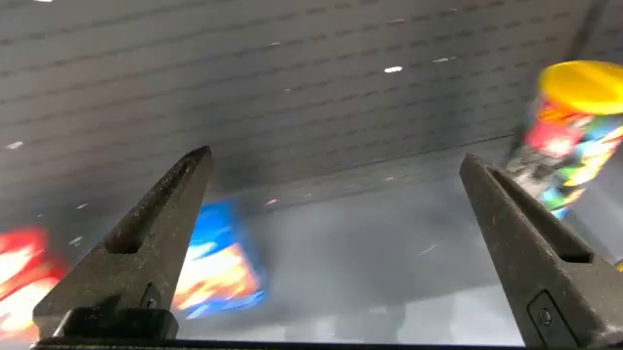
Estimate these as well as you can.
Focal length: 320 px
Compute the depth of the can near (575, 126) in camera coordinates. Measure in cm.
Around 28.5 centimetres.
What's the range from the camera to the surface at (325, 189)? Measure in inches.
Around 18.8 inches.
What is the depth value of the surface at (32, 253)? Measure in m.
Around 0.324 metres.
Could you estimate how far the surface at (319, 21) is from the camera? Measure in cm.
Around 32.5 centimetres.
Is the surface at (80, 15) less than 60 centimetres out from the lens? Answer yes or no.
Yes.
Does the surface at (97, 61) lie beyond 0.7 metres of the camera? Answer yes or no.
No.
